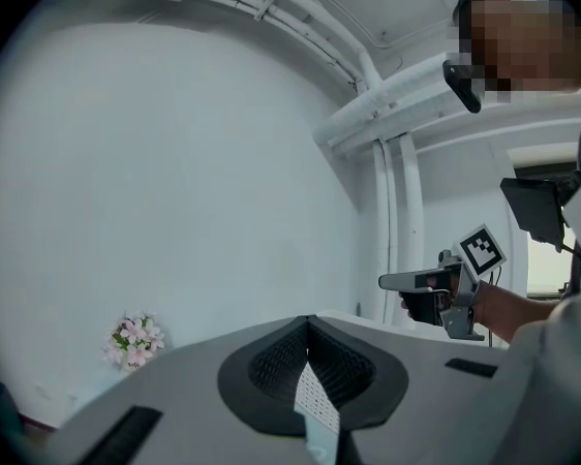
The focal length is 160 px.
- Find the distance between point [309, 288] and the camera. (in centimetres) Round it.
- 89 centimetres
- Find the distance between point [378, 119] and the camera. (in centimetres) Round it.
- 79 centimetres
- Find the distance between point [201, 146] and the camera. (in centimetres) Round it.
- 63 centimetres
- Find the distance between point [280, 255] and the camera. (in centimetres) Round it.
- 81 centimetres
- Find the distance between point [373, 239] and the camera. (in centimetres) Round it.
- 114 centimetres
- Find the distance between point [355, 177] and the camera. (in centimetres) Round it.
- 128 centimetres
